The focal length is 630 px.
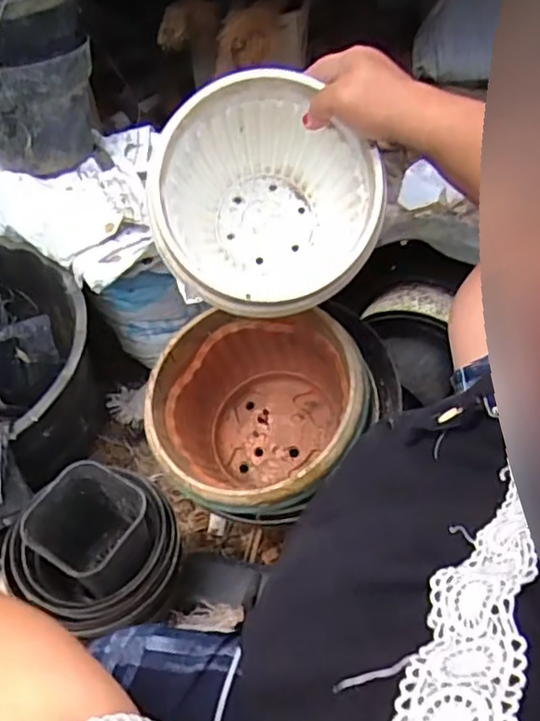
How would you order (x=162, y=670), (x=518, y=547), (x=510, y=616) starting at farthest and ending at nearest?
(x=162, y=670) > (x=518, y=547) > (x=510, y=616)

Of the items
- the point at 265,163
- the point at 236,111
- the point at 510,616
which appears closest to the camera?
the point at 510,616

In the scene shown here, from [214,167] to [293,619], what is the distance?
0.465 m

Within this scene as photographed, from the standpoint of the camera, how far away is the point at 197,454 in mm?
707

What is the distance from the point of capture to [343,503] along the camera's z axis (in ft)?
1.206

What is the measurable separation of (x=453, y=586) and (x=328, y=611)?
0.073 meters

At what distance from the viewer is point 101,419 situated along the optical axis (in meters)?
0.923

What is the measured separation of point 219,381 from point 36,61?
42.5 centimetres

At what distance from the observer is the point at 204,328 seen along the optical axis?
712 millimetres

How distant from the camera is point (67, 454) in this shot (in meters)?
0.880

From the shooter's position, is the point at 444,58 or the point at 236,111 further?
the point at 444,58

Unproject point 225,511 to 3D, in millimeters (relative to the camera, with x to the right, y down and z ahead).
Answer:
(-45, 152, 634)

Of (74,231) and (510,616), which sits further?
(74,231)

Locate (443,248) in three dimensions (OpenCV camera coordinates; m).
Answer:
(0.209, -0.135, 0.760)

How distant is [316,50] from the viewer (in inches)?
57.86

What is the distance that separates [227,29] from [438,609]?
3.255ft

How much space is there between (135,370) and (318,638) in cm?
82.1

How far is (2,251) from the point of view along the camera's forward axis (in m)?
0.842

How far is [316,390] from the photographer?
804 millimetres

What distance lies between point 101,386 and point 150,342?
0.169 metres

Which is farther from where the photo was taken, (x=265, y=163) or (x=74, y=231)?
(x=74, y=231)

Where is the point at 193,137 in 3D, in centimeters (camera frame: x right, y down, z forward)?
(-7.0, -20.2, 57.2)

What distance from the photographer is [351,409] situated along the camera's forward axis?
2.050 feet
